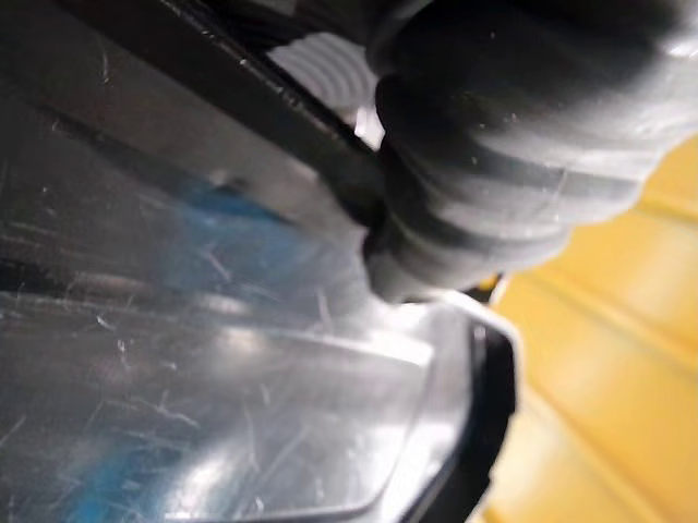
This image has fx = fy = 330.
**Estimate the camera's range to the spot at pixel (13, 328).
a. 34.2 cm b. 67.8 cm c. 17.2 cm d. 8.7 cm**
d

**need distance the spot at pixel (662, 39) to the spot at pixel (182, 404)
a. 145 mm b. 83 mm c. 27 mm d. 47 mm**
a

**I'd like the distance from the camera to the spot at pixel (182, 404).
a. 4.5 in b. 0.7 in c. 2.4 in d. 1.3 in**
a

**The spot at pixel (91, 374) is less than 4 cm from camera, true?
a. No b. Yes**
a

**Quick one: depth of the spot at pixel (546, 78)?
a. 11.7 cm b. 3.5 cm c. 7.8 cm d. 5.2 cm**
d

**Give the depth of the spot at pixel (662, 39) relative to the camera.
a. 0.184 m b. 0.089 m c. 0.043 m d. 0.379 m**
c

